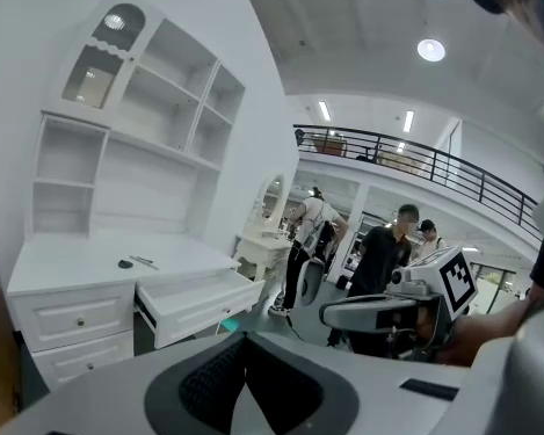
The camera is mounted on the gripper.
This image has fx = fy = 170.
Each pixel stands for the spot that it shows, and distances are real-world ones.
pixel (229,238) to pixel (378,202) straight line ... 4.52 meters
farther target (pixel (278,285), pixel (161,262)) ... Pixel (278,285)
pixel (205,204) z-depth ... 1.17 meters
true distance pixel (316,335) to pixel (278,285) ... 0.94 meters
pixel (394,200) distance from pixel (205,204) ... 4.56 meters
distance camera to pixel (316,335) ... 1.73 meters
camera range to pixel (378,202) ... 4.68 meters
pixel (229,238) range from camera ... 1.79 meters
